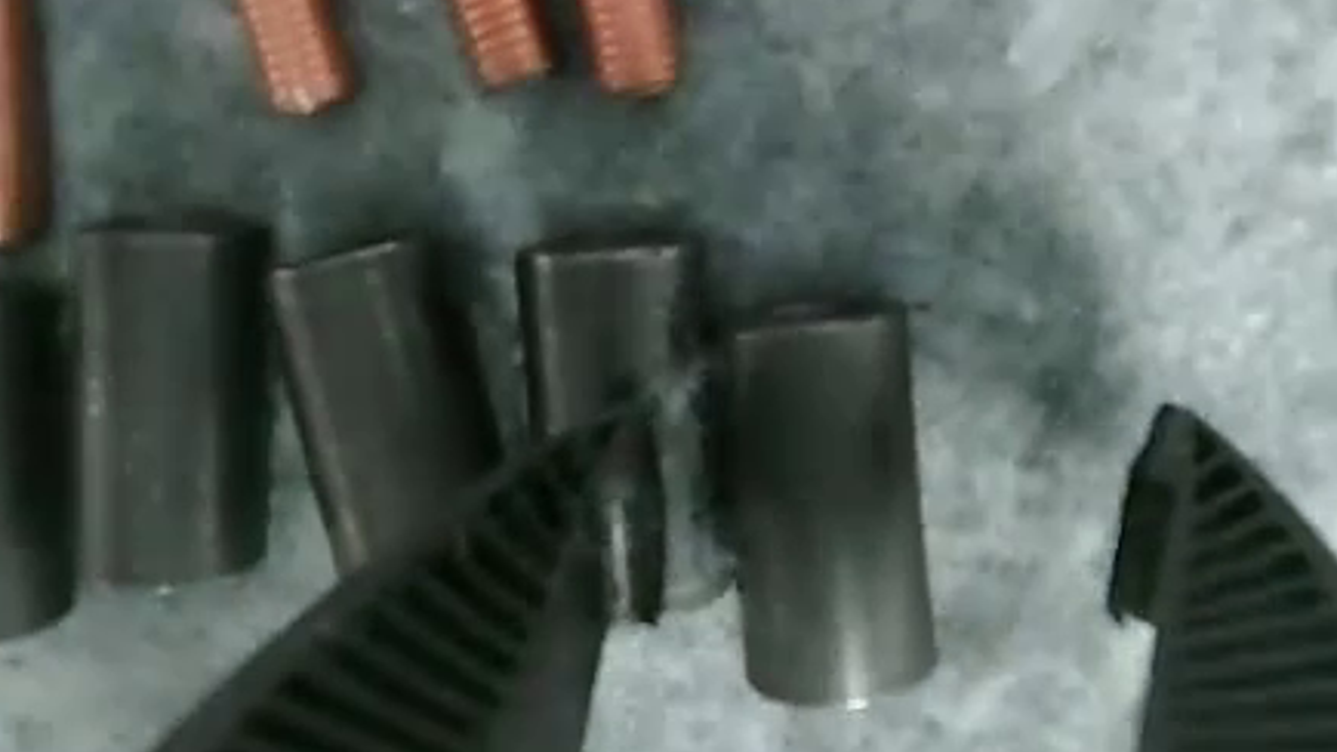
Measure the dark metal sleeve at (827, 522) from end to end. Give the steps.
True size ≈ 3.5 cm
Edges: (808, 313), (844, 703)
Size in the image = √((844 - 808)² + (703 - 313)²) = 392 px
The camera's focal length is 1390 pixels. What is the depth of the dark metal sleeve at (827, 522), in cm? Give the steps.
Distance from the camera = focal length × true size / size in the image = 1390 × 3.5 / 392 = 12.4 cm
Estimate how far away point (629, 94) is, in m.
0.133
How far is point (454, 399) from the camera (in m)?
0.133
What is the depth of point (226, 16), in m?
0.141
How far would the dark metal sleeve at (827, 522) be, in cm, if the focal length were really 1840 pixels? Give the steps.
Distance from the camera = focal length × true size / size in the image = 1840 × 3.5 / 392 = 16.4 cm
